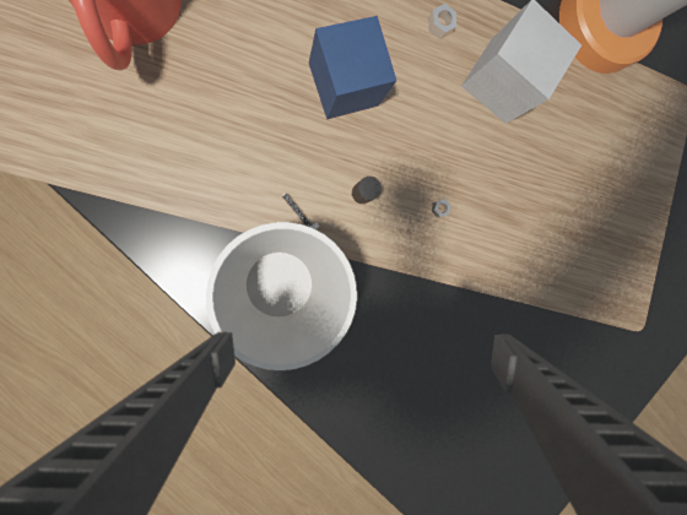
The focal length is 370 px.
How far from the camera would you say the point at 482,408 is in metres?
0.31

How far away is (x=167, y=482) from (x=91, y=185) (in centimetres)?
118.8

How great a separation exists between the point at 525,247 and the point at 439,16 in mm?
202

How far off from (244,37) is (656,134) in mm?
377

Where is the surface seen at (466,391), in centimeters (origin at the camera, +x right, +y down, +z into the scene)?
(10.5, 11.4, 30.9)

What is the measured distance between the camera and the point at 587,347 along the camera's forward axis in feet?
1.09

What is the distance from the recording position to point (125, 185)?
0.842 ft

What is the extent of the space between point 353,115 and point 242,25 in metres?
0.10

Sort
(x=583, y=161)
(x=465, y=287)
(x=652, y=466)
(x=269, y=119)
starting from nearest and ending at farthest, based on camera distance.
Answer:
1. (x=652, y=466)
2. (x=269, y=119)
3. (x=465, y=287)
4. (x=583, y=161)

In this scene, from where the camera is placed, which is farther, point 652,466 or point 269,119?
point 269,119

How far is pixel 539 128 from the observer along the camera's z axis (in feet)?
1.05

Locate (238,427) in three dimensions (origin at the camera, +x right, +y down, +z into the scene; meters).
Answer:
(-0.329, 0.536, 1.155)

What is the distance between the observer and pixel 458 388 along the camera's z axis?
307mm

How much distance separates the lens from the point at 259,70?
0.27 metres

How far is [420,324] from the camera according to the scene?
0.30 meters

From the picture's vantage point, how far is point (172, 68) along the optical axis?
263 mm

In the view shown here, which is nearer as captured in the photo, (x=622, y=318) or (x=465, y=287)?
(x=465, y=287)
